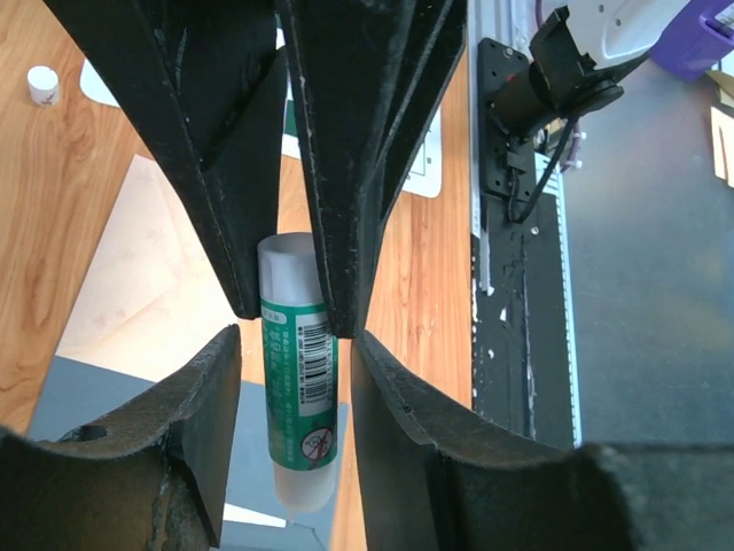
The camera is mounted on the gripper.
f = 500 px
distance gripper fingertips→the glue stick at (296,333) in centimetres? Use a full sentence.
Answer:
Measured at the fingertips, my distance to the glue stick at (296,333) is 3.6 centimeters.
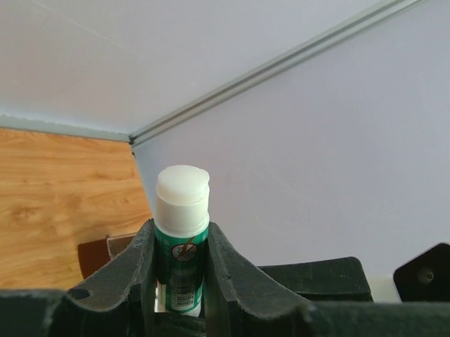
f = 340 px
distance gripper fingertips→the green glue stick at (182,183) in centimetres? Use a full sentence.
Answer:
Measured at the fingertips, my distance to the green glue stick at (182,183) is 4.8 centimeters.
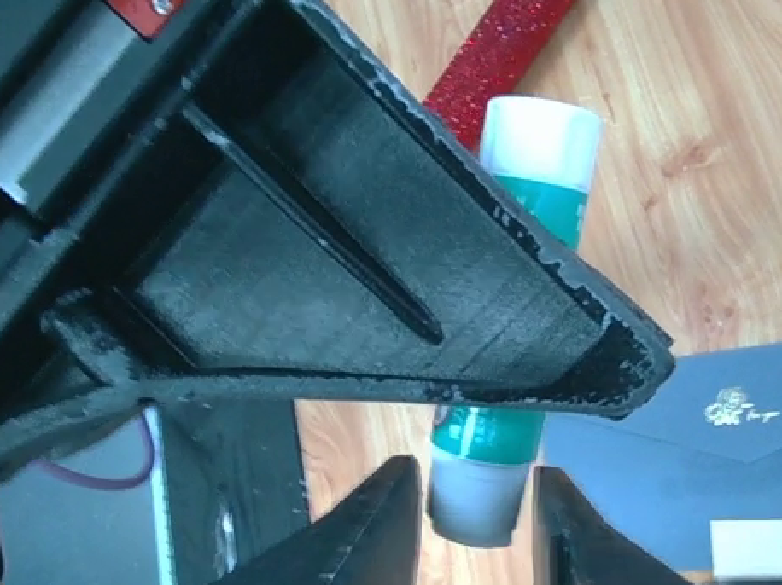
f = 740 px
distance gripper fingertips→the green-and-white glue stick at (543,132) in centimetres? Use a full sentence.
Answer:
Measured at the fingertips, my distance to the green-and-white glue stick at (543,132) is 7.0 centimeters.
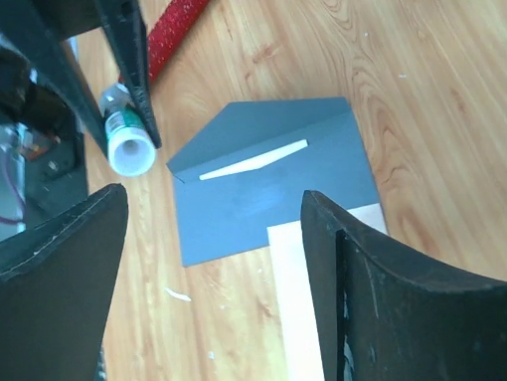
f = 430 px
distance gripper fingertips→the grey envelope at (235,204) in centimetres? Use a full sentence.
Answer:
Measured at the fingertips, my distance to the grey envelope at (235,204) is 31.7 centimeters.
